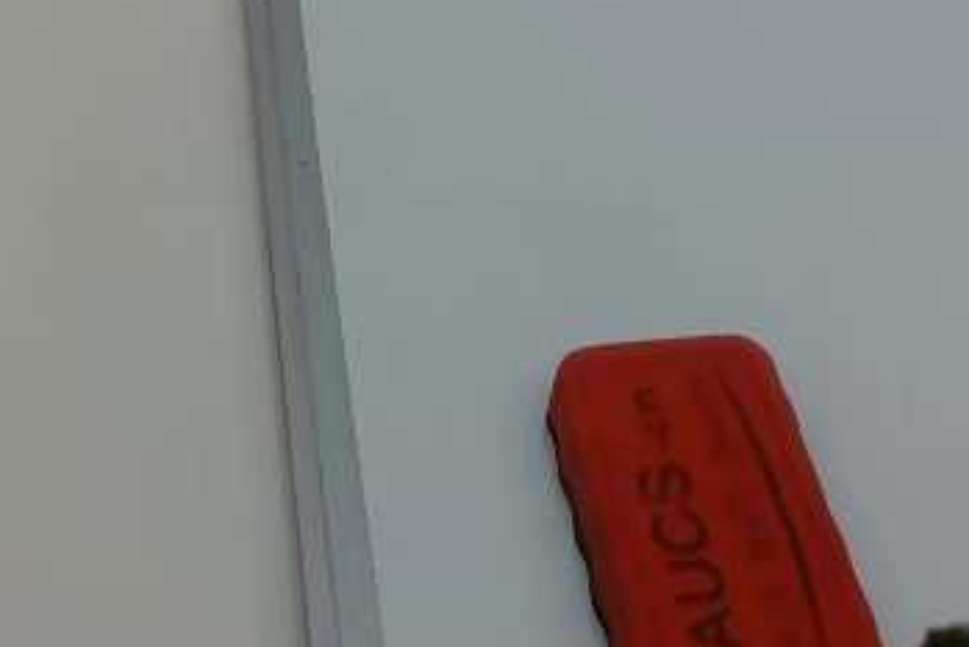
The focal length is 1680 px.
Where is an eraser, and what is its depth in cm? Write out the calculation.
Pixel: (717, 553)
Edges: (592, 589), (833, 523)
Size in the image = sqrt((833 - 592)^2 + (589 - 523)^2) = 250 px
Real size ≈ 5.9 cm
Distance from the camera = focal length * real size / size in the image = 1680 * 5.9 / 250 = 39.6 cm
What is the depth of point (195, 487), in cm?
43.0
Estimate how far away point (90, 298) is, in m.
0.470
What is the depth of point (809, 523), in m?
0.404
